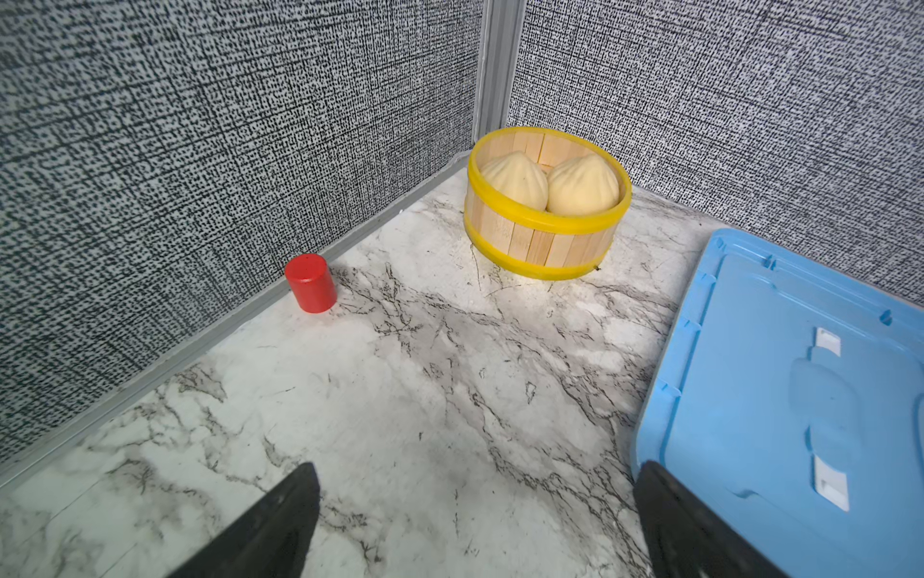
Question: How far to the side of the end effector does the yellow steamer basket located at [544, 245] lie? Roughly is fine.
Answer: Right 6 cm.

Question: remaining TCP advance to the yellow steamer basket? Roughly is fine.
Answer: 21 cm.

Question: From the tips of the fingers, how far is it to the red cup? Roughly is fine.
Answer: 20 cm.

Question: How much farther forward along the approach axis is the blue lid than the fingertips? Roughly is fine.
Answer: 11 cm.

